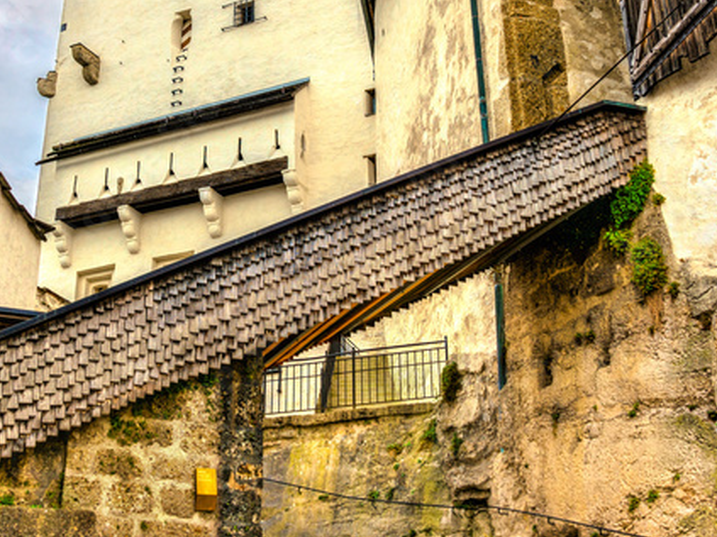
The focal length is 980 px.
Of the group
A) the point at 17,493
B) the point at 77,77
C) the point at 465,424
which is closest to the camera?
the point at 17,493

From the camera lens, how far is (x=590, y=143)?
9.21 m

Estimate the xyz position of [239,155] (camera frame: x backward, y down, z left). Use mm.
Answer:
(-20699, -2441, 2542)

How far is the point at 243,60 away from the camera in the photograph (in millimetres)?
22522

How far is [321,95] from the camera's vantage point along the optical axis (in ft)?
69.2

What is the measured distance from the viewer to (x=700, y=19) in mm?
8168

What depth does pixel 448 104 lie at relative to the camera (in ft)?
45.4

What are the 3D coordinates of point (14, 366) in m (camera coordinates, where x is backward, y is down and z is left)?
(-6.98, 0.68, 2.44)

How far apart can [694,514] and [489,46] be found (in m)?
6.08

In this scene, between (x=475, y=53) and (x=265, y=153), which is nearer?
(x=475, y=53)

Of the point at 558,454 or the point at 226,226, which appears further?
the point at 226,226

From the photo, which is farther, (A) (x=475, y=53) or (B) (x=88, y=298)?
(A) (x=475, y=53)

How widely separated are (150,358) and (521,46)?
257 inches

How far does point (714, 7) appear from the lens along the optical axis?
7.93 metres

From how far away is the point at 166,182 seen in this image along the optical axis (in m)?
21.4

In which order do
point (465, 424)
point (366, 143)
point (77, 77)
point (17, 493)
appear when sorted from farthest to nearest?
point (77, 77), point (366, 143), point (465, 424), point (17, 493)

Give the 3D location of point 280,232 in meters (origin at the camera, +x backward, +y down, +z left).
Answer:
(-7.95, -0.30, 0.64)

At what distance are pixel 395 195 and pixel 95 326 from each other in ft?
9.05

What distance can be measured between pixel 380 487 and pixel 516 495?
10.5 ft

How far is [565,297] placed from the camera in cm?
1017

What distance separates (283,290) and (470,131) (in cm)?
570

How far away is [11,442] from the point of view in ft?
22.2

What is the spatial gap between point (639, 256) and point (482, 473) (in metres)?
3.82
